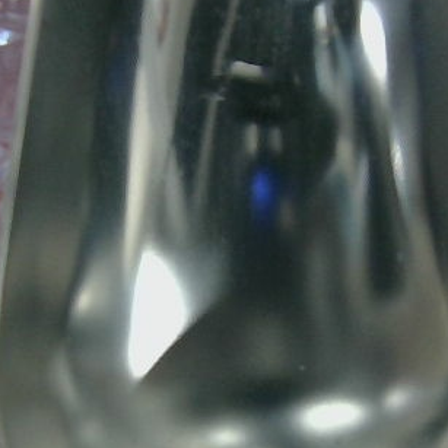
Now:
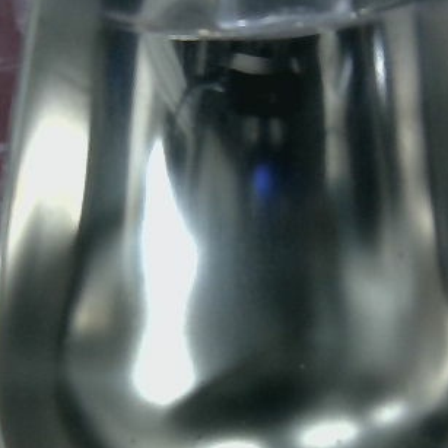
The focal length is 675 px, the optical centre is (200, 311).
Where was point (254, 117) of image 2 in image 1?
moved
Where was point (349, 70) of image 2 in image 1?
moved
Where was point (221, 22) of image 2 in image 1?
out of view
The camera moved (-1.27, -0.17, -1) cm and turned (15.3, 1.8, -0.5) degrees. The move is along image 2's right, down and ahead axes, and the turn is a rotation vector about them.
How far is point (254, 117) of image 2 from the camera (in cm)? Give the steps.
Same point in image 1: it moved, so can't triangulate
Estimated depth ≈ 13.9 cm
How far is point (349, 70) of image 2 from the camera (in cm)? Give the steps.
Same point in image 1: it moved, so can't triangulate
Estimated depth ≈ 13.3 cm
